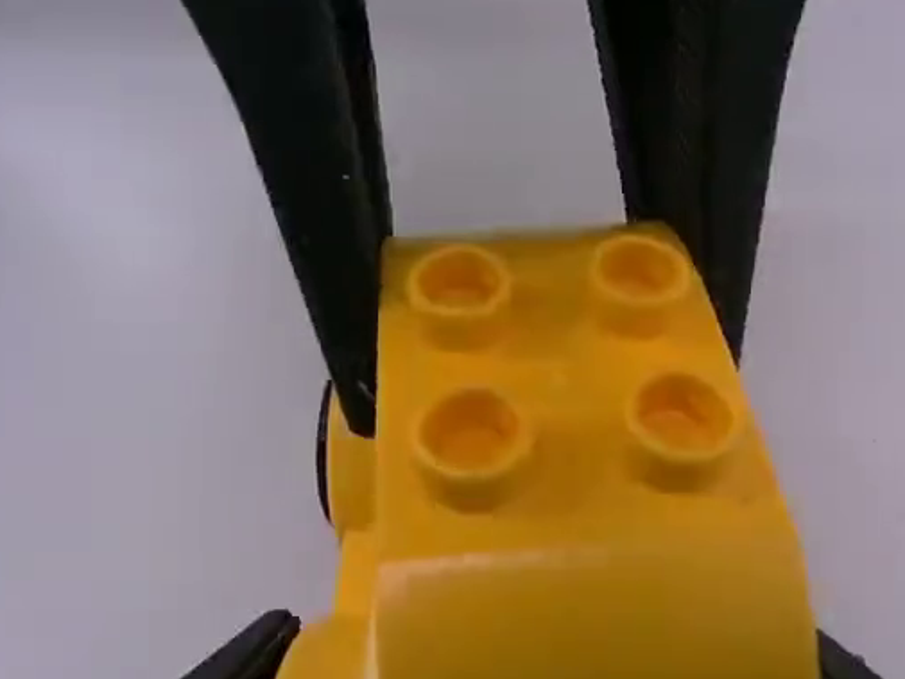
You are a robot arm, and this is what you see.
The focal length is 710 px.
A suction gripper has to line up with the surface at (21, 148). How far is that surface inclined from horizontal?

0 deg

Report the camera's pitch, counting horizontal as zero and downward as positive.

48 deg

